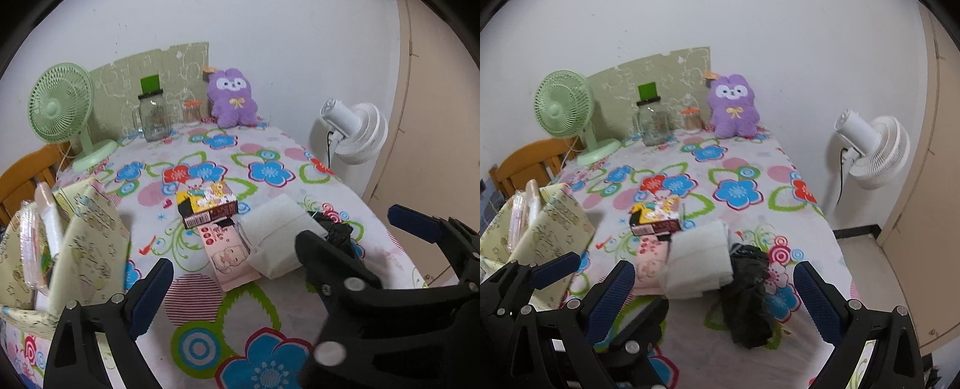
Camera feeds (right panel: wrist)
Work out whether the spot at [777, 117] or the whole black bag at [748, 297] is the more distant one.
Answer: The spot at [777, 117]
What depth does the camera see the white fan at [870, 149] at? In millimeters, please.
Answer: 481 millimeters
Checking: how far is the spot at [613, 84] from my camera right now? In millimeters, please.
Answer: 529 millimeters
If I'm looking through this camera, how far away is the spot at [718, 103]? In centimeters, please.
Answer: 50 centimeters
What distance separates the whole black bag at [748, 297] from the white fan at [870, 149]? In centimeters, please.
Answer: 62 centimeters
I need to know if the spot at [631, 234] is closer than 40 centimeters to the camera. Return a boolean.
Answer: True
